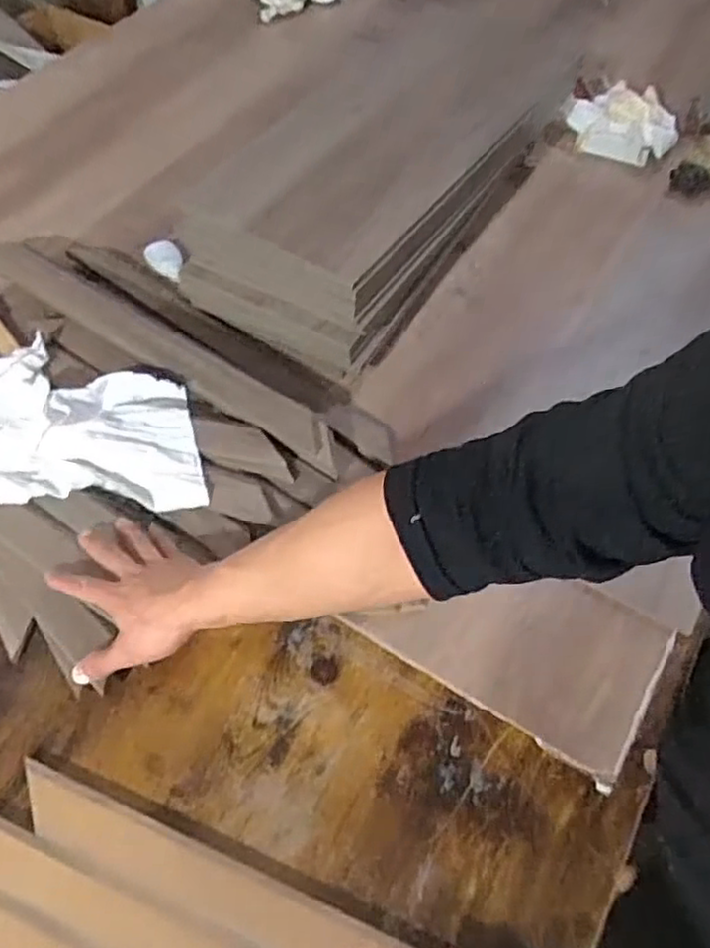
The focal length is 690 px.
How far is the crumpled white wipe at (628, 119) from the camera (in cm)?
106.0
